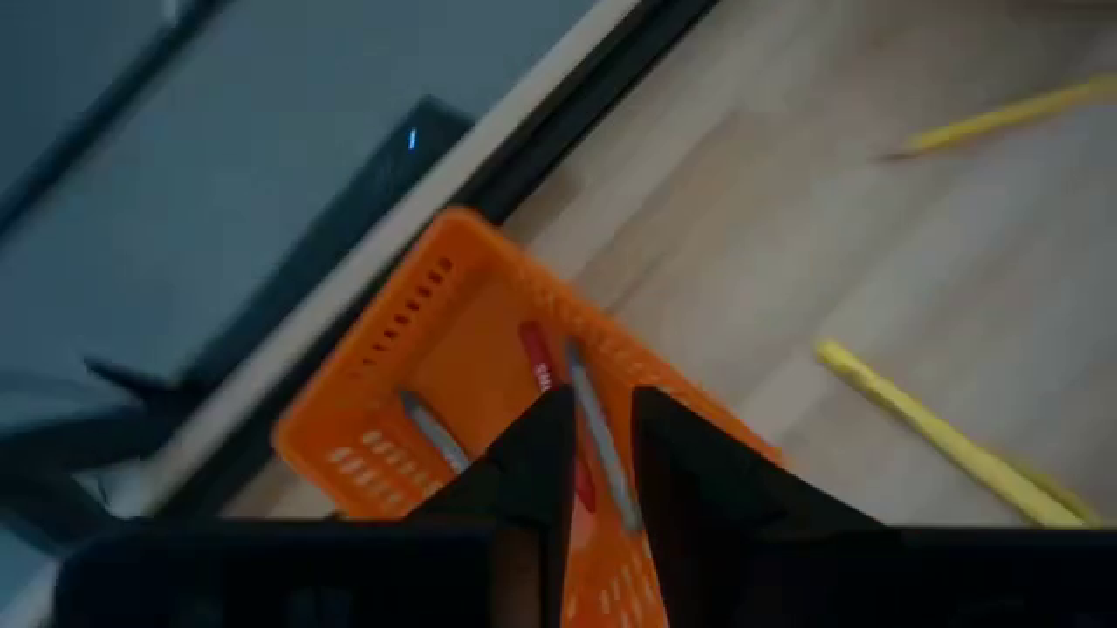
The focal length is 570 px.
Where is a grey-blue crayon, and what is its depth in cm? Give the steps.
Position in the image: (611, 470)
Opposite edges: (568, 342), (635, 531)
Size in the image = √((635 - 568)² + (531 - 342)²) = 201 px
Real size ≈ 8.5 cm
Depth = focal length × real size / size in the image = 570 × 8.5 / 201 = 24.1 cm
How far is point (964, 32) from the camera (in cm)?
24.2
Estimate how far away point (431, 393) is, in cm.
25.3
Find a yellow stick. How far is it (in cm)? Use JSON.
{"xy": [983, 464], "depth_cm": 22.6}
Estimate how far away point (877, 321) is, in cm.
24.0
